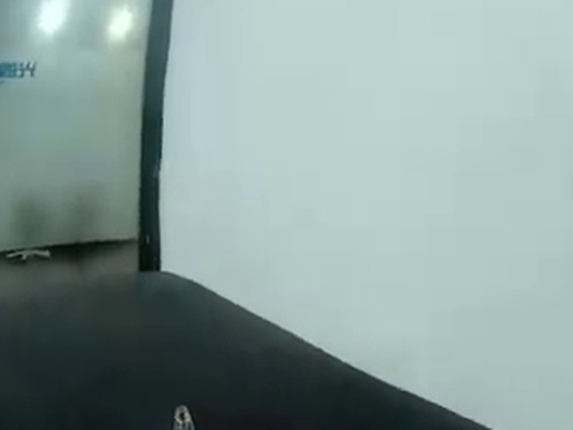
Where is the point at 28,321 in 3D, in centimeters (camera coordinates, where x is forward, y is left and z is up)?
(48.4, 44.0, -16.8)

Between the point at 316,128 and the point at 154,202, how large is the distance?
1.837 feet

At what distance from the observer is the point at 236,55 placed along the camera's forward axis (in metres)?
0.661

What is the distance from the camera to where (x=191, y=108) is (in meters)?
0.790

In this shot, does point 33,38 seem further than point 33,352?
Yes

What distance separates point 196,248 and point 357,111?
0.481 m

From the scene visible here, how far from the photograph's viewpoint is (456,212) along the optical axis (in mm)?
378

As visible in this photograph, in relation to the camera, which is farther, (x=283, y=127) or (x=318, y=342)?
(x=283, y=127)

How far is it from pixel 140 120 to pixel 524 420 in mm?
1021

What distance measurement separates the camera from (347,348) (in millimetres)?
488

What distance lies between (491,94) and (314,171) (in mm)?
279

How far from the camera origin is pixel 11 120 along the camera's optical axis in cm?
66.3

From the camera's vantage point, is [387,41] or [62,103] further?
[62,103]

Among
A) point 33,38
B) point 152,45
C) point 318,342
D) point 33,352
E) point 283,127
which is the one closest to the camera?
point 33,352

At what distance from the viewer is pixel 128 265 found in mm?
932

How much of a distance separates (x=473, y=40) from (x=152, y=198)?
824 millimetres

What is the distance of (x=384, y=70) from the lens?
1.435 ft

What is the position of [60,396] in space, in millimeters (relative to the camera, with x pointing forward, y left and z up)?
(305, 248, -195)

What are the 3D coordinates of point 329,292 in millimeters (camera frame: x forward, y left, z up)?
(514, -64, -110)

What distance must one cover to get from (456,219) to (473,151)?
0.079 meters

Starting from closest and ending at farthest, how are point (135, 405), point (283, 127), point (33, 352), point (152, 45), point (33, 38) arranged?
point (135, 405) → point (33, 352) → point (283, 127) → point (33, 38) → point (152, 45)

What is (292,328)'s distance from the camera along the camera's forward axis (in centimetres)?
56.9

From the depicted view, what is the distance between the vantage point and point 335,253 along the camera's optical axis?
1.663 ft
